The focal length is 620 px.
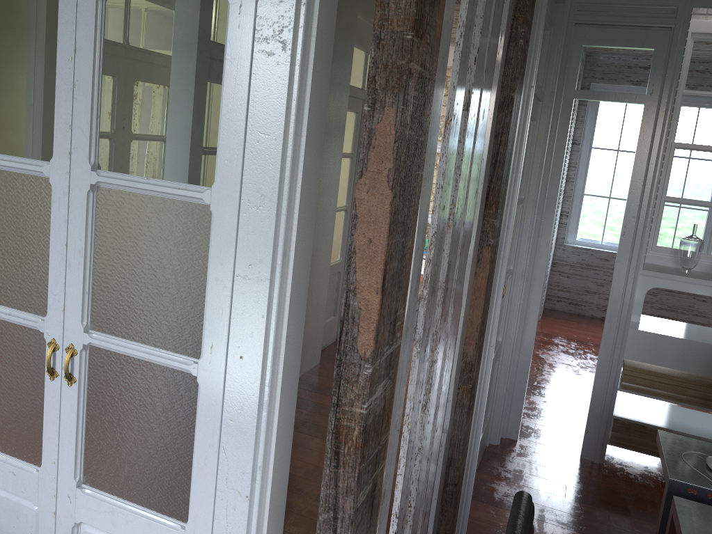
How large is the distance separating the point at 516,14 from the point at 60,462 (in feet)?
6.55

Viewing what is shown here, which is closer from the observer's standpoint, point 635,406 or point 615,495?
point 615,495

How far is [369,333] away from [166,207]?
0.72 m

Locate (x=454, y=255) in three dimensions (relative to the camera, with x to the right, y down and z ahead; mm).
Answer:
(290, -33, 1815)

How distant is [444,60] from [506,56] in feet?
2.95

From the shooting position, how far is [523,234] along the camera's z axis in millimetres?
3610

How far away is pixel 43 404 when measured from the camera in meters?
1.77

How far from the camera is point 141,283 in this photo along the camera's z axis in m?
1.58

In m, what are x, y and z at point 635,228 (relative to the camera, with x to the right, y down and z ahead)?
(1.60, -0.22, 3.51)

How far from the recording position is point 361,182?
3.33 feet

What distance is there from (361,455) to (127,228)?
868 mm

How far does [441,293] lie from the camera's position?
176 centimetres

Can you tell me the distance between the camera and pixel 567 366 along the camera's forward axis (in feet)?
17.9

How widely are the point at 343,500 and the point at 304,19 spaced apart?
97 centimetres

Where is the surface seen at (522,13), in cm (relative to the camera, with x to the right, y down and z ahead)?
(57, -87, 207)

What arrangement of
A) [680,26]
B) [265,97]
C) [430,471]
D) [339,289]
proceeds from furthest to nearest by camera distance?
[339,289] > [680,26] > [430,471] > [265,97]

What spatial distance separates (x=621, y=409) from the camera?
12.6 feet

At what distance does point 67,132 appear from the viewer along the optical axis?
5.16ft

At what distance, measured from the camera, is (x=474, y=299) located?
2.29m

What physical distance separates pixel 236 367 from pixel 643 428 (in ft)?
10.00

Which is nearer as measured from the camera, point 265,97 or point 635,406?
point 265,97

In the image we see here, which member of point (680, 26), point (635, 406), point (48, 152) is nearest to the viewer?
point (48, 152)

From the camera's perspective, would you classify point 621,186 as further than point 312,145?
Yes
